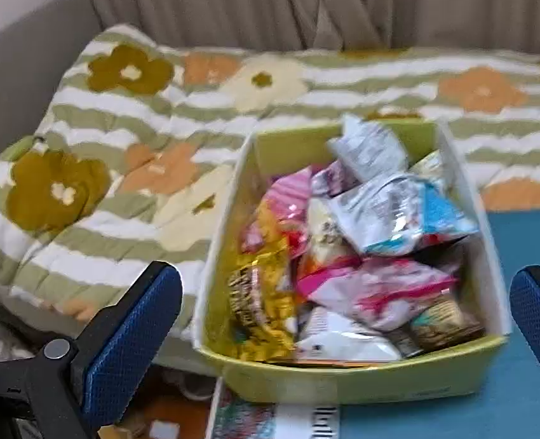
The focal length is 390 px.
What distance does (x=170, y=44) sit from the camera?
1.48m

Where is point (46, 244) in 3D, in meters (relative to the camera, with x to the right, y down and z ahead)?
(-0.516, 0.077, 0.793)

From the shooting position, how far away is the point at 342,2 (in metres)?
1.20

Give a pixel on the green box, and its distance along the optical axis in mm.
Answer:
(348, 380), 282 mm

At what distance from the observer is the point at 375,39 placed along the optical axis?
4.181 ft

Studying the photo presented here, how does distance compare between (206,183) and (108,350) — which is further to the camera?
(206,183)

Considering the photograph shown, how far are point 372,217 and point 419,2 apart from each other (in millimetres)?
1218

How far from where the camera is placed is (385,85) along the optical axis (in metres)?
1.09

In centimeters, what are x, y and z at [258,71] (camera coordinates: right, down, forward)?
(-4.7, -46.2, 117.9)

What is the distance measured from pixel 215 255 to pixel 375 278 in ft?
0.48

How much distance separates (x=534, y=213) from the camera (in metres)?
0.47

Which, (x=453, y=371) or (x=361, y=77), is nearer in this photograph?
(x=453, y=371)

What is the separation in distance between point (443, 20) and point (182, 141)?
1012 mm

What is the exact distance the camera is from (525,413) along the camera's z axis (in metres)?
0.30

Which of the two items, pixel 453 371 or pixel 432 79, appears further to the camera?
pixel 432 79

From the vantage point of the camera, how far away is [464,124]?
0.91 m

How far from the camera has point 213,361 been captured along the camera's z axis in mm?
305

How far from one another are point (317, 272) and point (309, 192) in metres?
0.08
